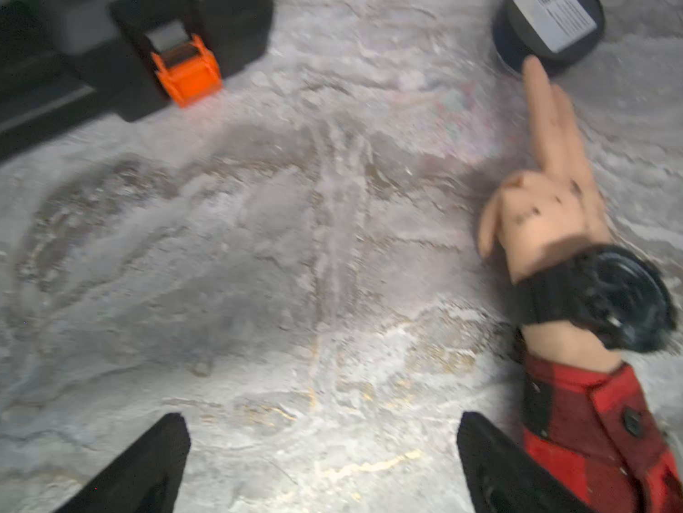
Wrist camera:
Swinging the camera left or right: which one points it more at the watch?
right
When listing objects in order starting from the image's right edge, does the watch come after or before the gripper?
before
